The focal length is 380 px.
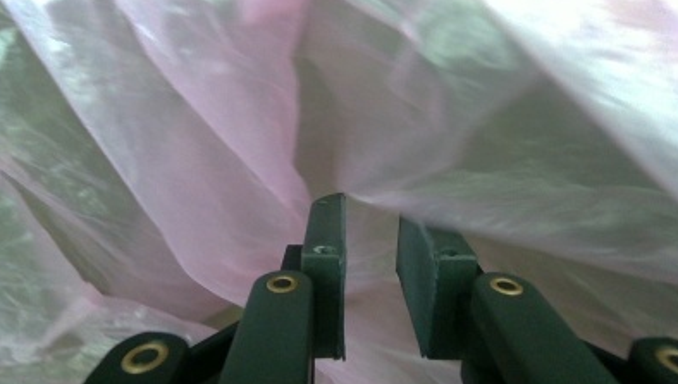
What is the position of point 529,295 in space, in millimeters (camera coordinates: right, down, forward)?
(36, 20, 72)

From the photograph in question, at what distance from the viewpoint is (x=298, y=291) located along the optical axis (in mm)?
72

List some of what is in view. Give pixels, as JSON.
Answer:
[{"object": "pink bag", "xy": [229, 162]}]

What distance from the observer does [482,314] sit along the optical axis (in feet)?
0.229

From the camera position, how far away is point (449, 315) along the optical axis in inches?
3.33

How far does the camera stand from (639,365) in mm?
61

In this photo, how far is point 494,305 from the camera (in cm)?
6.9

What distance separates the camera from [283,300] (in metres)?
0.070

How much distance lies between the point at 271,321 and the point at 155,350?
0.020m

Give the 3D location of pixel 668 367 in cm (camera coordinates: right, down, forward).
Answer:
(5.2, 2.8, 5.9)

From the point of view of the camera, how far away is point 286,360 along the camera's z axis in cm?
5.6

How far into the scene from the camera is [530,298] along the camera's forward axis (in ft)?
0.232
